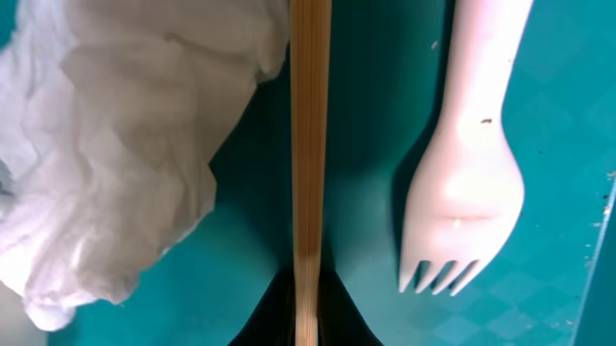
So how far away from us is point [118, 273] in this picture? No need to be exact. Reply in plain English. The distance between the lens and point [118, 273] is 7 cm.
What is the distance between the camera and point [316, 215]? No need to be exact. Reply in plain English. Judging by eye, point [316, 215] is 8 cm from the camera.
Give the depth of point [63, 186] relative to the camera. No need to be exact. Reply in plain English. From the viewpoint of this photo, point [63, 186] is 7 cm away.
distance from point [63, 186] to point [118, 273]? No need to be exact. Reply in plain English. In the real scene, point [63, 186] and point [118, 273] are separated by 2 cm, point to point.
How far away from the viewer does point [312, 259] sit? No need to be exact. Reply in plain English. The depth of point [312, 259] is 9 cm.
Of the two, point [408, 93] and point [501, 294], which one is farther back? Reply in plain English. Of point [408, 93] and point [501, 294], the one sitting further away is point [501, 294].
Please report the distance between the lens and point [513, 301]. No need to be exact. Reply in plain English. Measured from the camera, point [513, 301] is 10 cm away.
